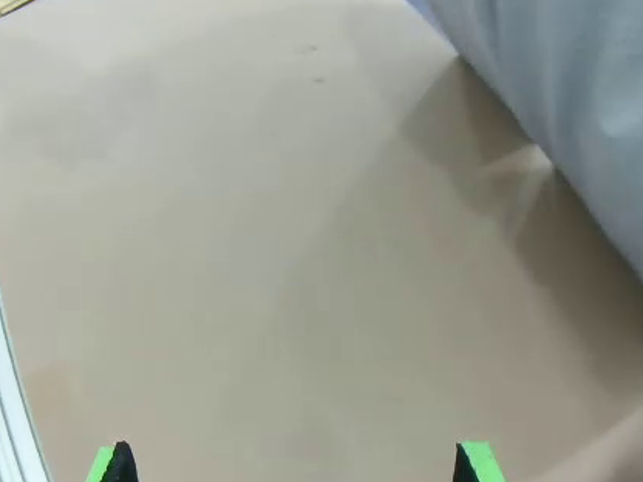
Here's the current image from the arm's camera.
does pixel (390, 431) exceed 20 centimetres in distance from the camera Yes.
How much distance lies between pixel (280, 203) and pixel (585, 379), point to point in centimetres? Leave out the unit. 33.5
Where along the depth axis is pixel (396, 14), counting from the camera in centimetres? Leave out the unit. 71.5
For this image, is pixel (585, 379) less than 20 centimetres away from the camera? No.
